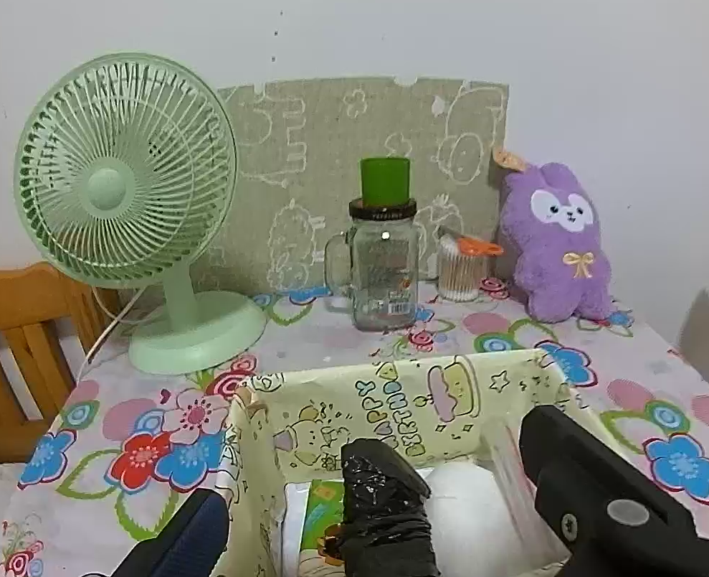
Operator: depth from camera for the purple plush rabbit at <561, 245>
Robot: ~483 mm.
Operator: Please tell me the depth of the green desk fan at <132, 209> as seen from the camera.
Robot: ~328 mm.
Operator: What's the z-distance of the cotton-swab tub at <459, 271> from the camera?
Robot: ~535 mm.
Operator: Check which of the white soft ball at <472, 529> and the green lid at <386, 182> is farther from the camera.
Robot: The green lid.
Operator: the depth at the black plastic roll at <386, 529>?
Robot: ~191 mm.
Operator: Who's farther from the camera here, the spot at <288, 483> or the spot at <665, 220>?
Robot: The spot at <665, 220>.
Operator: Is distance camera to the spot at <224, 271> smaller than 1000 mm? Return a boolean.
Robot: True
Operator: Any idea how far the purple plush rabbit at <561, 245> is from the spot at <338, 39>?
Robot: ~372 mm.
